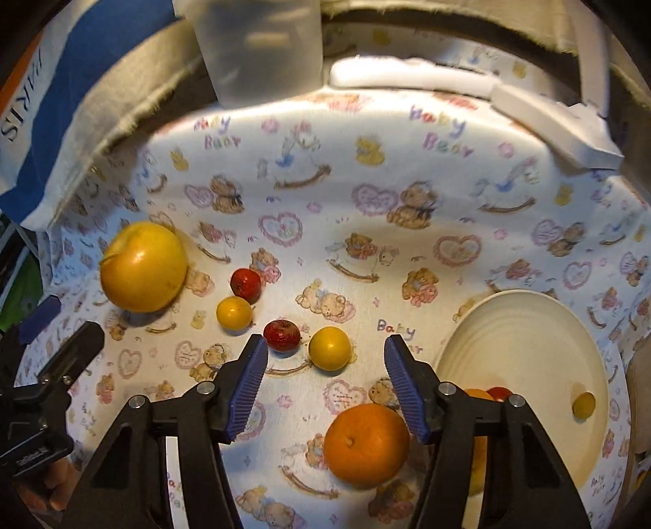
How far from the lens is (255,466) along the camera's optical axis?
4.89 inches

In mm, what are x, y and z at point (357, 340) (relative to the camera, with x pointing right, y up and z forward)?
(23, -49, 180)

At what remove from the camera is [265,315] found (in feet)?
0.650

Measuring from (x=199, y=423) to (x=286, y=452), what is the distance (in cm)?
10.5

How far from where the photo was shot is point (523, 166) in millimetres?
97

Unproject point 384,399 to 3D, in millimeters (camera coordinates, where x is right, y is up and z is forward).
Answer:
(39, -84, 150)

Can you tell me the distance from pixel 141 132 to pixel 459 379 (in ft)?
0.985

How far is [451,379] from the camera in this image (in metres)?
0.143

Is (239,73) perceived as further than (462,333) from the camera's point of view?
No

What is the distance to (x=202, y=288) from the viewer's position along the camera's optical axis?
0.218 m

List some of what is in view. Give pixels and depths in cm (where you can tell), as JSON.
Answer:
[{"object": "orange", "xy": [366, 444], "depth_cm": 10.2}, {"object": "red fruit", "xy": [282, 335], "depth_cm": 16.4}, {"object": "small yellow fruit", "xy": [329, 348], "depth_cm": 15.4}, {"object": "cream plate", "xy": [541, 337]}]

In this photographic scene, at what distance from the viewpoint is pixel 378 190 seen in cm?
13.9

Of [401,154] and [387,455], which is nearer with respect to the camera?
[387,455]

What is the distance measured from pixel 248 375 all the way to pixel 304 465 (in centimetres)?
9.4

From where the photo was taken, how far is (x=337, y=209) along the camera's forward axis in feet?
0.521

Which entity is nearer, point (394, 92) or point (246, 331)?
point (394, 92)

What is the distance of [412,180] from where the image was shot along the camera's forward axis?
0.128 metres

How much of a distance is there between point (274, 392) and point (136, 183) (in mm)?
213
